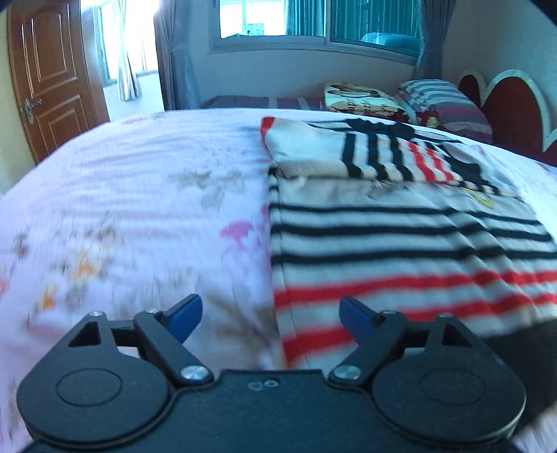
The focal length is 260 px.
Do you have the pale pink floral sheet in sight? Return a boolean.
true

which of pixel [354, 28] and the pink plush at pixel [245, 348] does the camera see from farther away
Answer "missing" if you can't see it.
missing

